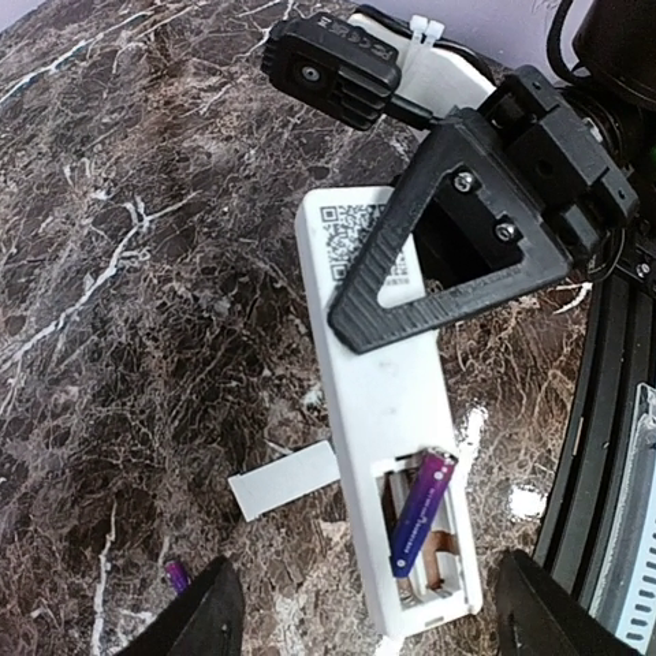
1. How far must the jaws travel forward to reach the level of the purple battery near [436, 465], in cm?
4.4 cm
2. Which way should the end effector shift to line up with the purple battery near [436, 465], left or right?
right
